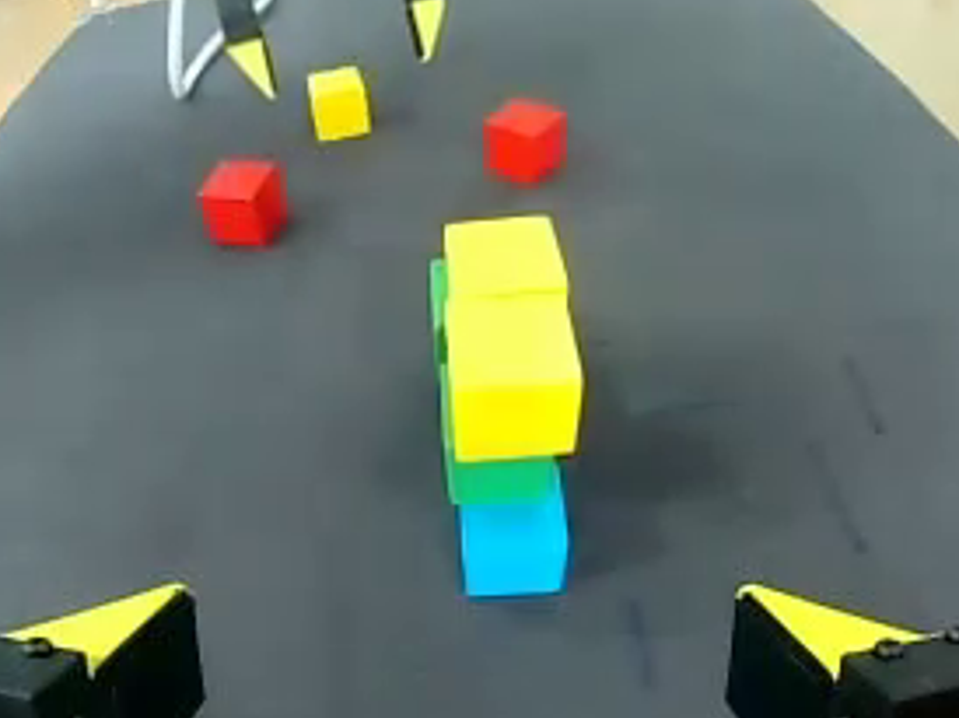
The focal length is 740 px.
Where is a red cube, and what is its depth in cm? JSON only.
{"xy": [526, 134], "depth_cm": 35.2}
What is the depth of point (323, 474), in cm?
25.3
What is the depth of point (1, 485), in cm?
24.6
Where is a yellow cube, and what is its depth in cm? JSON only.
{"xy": [512, 348], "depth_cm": 17.4}
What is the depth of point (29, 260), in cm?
34.3
